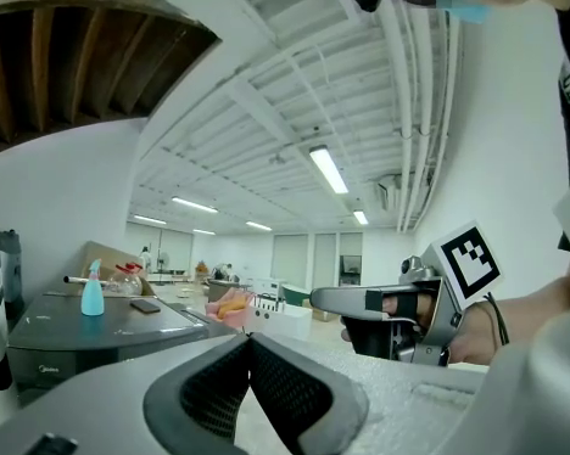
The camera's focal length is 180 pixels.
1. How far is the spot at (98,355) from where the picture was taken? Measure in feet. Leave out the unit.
0.8
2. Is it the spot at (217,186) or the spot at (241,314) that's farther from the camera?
spot at (217,186)
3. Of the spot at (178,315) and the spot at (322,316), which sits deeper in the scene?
spot at (322,316)
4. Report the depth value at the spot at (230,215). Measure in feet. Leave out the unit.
17.6
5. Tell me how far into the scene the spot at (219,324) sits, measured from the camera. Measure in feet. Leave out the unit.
4.5
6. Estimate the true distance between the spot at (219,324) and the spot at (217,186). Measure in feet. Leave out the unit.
10.1
